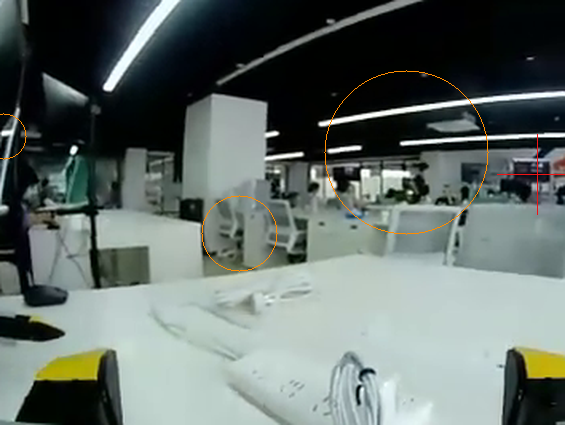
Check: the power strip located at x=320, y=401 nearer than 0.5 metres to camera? Yep.
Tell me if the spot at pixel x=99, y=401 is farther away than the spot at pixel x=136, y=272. Nope.
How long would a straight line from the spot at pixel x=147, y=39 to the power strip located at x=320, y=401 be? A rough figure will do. 3.6 metres.
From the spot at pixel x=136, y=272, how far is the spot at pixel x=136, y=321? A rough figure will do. 1.9 metres.
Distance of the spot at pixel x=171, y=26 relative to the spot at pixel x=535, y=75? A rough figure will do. 4.3 metres.
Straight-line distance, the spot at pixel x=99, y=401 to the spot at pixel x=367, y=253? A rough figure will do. 2.8 metres.
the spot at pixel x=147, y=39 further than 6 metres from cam Nope.
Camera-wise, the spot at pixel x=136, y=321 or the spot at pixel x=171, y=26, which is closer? The spot at pixel x=136, y=321.
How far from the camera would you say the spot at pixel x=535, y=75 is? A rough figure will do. 3.0 metres.
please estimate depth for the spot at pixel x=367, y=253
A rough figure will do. 2.7 metres.
